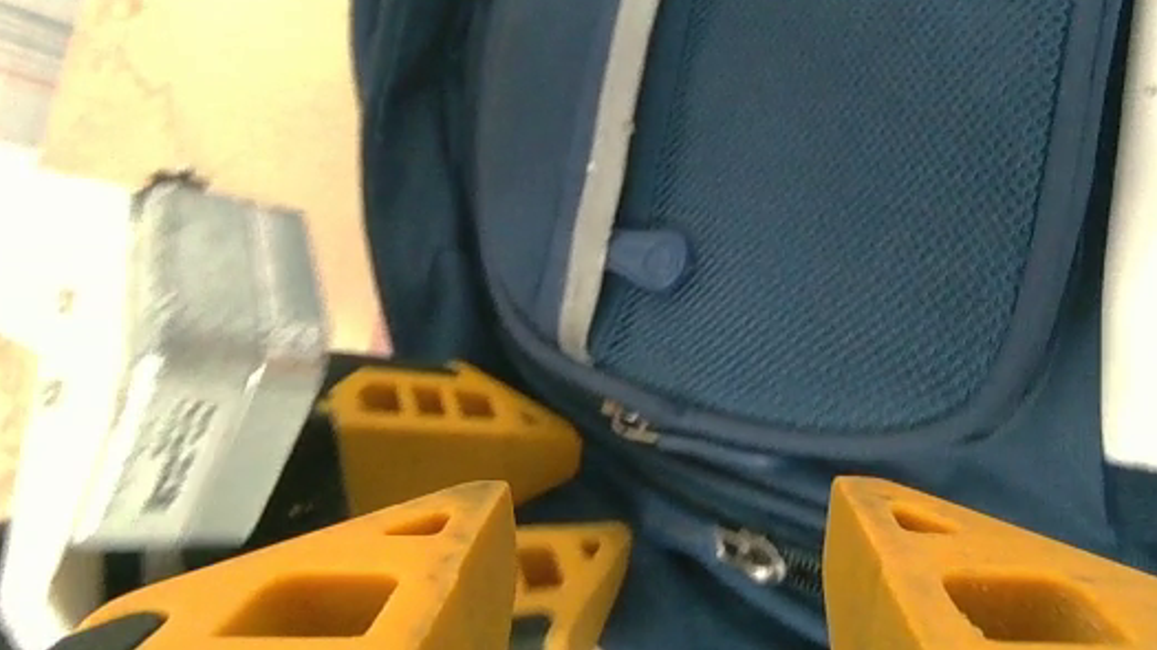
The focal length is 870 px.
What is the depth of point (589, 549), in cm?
18.9
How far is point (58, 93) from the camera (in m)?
0.599
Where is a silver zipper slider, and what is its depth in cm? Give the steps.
Position in the image: (743, 549)
Edge pixels: (717, 533), (785, 575)
Size in the image = √((785 - 717)² + (575 - 533)²) = 80 px
Actual size ≈ 1.8 cm
Depth = focal length × actual size / size in the image = 870 × 1.8 / 80 = 19.6 cm
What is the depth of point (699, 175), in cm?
20.0
